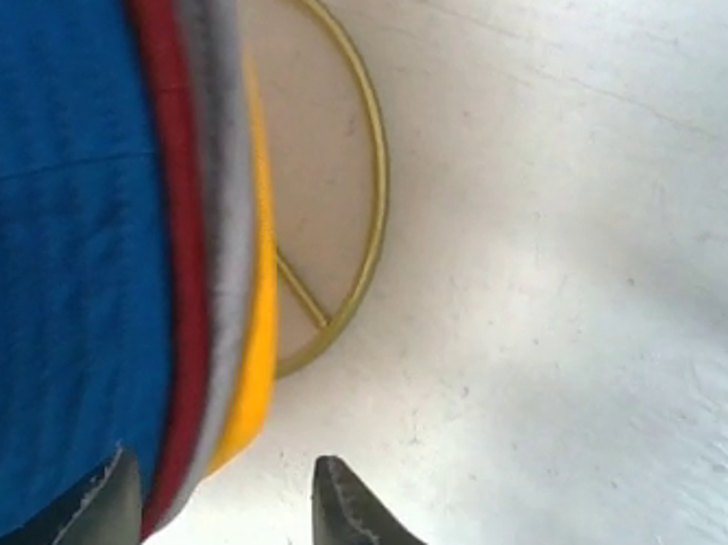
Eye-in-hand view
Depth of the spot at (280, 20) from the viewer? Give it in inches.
Estimated at 11.4 in.

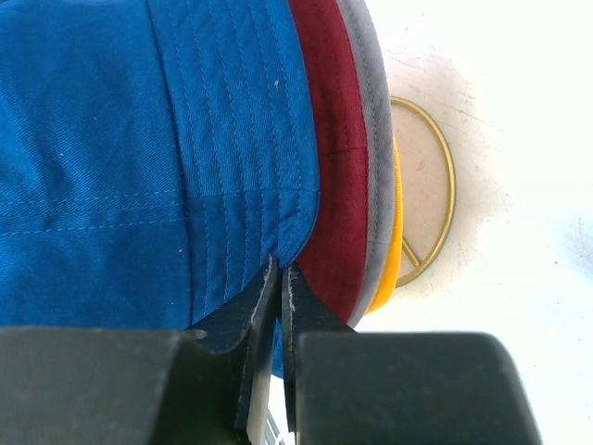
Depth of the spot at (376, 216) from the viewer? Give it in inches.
Estimated at 4.9 in.

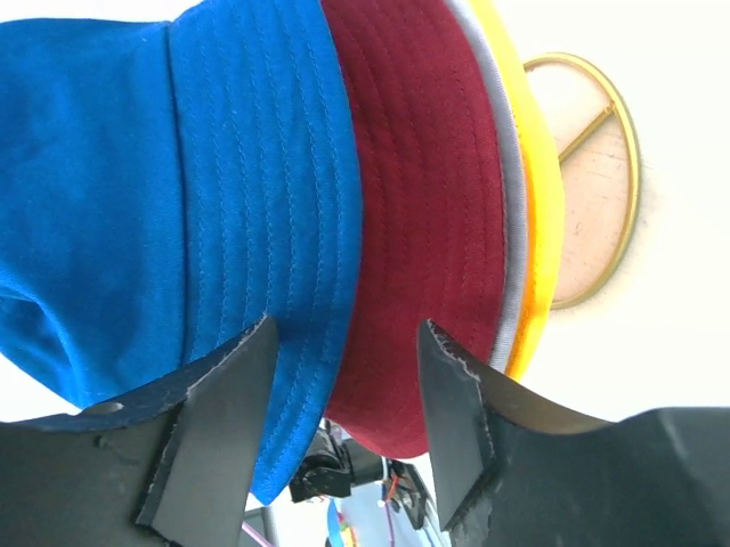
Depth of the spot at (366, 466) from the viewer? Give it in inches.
Estimated at 22.7 in.

